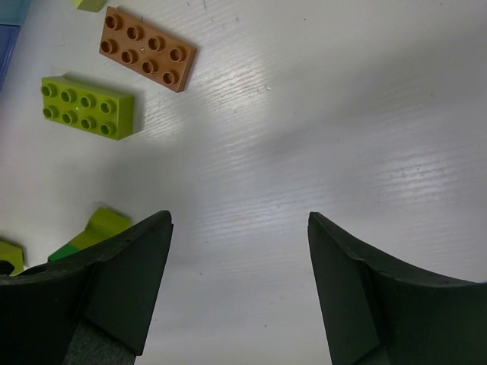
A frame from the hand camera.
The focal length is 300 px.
- With the camera held level facing north, which way from centre lies the medium blue bin seen at (16, 14), west or east?
(A) west
(B) east
- A
- If the gripper must move away from the yellow-green brick seen at (100, 110), should it shift left or right in this view?
(A) right
(B) left
- A
- If this photo were mirrored horizontally, on which side of the gripper would the yellow-green brick seen at (100, 110) appear, right or left?
(A) right
(B) left
- A
